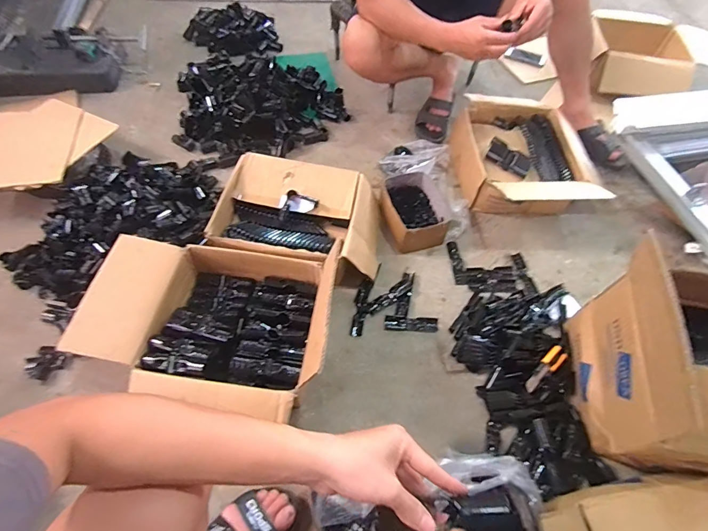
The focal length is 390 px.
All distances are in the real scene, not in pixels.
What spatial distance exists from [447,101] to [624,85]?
2.169 ft

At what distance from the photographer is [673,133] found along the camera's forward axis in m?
1.118

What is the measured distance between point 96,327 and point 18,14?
5.206 feet

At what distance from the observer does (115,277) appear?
764 mm

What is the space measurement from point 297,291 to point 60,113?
2.828 ft

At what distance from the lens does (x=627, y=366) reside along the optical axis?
2.243 ft

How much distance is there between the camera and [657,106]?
110.5cm

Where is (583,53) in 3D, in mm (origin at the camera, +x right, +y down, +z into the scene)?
(660, -609, 1121)

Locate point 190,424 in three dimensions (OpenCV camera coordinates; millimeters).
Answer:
(-147, 143, 350)

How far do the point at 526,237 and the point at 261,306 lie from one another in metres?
0.749

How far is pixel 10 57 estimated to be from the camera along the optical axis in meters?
1.231

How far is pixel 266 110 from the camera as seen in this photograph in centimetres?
120.0

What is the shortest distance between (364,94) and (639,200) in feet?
3.100

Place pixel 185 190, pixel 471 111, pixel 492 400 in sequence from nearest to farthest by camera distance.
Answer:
1. pixel 492 400
2. pixel 185 190
3. pixel 471 111

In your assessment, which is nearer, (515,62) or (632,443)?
(632,443)

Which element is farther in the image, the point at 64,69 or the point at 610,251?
the point at 64,69

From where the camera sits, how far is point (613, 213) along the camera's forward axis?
1.191 m

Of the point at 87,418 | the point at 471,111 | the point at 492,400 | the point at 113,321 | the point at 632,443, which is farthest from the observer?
the point at 471,111

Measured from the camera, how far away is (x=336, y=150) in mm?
1269

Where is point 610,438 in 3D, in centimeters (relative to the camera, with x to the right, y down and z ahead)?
(46.4, 31.4, 70.6)

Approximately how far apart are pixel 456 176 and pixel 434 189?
0.499 ft

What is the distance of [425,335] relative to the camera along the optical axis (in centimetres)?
92.5

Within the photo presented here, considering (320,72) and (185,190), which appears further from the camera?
(320,72)
